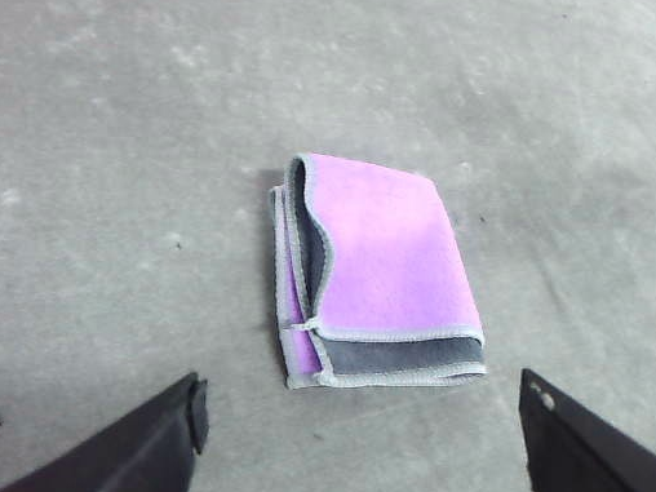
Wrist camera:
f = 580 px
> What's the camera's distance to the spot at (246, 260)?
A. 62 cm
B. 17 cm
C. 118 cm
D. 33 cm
D
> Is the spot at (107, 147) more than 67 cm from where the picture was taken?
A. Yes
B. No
B
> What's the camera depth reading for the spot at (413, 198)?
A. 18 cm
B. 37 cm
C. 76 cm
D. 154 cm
B
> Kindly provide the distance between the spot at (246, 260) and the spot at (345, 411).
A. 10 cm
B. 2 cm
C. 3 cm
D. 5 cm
A
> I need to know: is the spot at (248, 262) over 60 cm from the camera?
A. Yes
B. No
B
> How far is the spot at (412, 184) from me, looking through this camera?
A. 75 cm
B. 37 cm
B
